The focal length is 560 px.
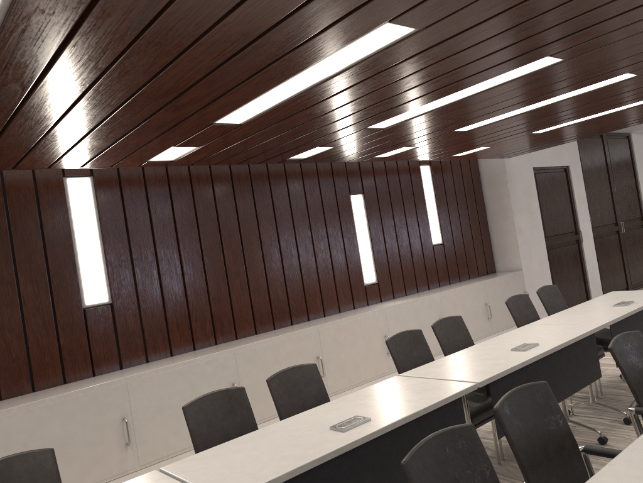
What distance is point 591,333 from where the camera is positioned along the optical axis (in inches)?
148

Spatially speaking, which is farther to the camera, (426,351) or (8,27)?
(426,351)

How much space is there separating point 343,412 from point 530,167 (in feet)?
21.4

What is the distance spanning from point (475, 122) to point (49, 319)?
3765mm

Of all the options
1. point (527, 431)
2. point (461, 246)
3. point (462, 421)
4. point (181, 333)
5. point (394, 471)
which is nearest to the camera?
point (527, 431)

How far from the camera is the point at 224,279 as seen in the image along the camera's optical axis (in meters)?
5.26

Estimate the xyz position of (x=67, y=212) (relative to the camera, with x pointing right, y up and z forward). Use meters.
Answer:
(-2.02, 0.23, 4.43)

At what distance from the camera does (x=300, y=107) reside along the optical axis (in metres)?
3.34

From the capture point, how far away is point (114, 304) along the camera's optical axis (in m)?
4.58

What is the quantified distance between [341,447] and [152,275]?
3009 mm

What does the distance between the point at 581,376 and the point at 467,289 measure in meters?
3.30

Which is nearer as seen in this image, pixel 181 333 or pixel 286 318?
pixel 181 333

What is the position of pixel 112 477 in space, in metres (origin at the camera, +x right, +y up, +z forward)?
(-1.51, -1.70, 4.02)

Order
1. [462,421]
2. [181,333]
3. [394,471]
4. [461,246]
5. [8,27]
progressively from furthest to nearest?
[461,246] > [181,333] > [462,421] > [394,471] > [8,27]

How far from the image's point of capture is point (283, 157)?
491 centimetres

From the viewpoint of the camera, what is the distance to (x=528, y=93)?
13.0ft

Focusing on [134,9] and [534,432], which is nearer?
[134,9]

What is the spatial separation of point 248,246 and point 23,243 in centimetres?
198

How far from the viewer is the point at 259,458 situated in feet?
7.56

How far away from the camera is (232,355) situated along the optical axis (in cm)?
475

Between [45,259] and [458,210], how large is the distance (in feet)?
17.3

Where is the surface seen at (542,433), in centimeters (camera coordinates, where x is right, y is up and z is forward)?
(86, -74, 215)

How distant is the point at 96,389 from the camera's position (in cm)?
403
